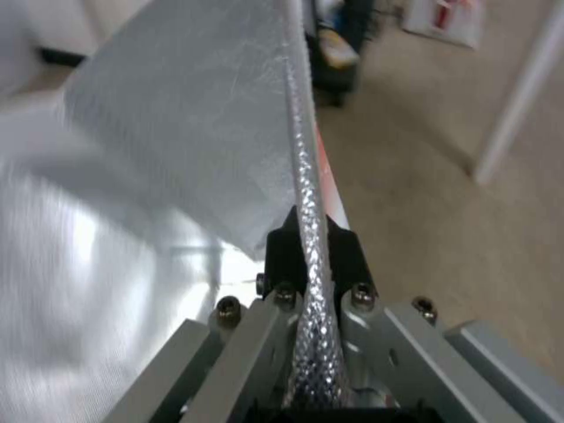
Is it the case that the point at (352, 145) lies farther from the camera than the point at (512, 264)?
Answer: yep
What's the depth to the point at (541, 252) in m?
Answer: 0.643 m
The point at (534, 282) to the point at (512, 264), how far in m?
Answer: 0.045 m
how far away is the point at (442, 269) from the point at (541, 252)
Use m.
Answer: 0.236 m
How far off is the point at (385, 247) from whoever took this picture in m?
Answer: 0.671 m
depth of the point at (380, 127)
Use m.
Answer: 0.930 m
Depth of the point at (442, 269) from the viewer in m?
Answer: 0.630 m
